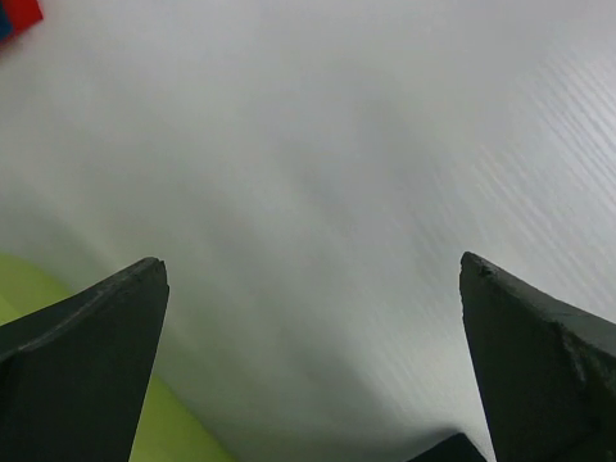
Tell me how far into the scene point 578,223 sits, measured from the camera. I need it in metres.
0.224
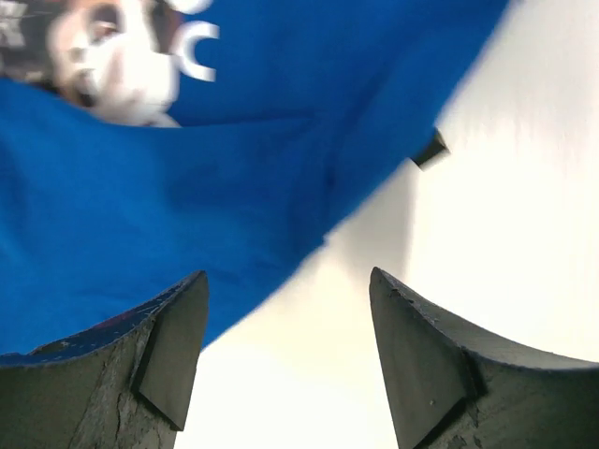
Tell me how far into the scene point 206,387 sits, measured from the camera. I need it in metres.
0.242
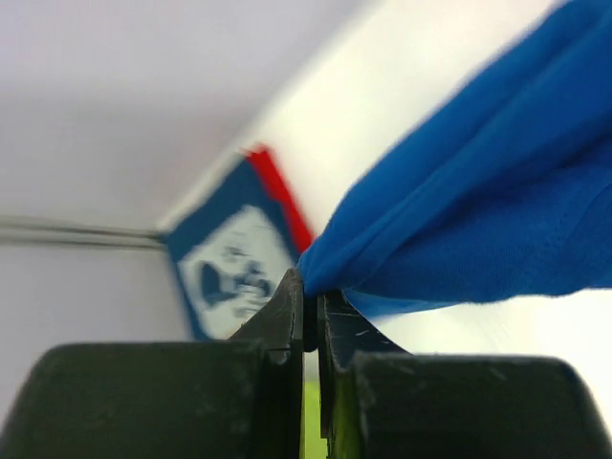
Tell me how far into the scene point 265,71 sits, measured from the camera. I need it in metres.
0.566
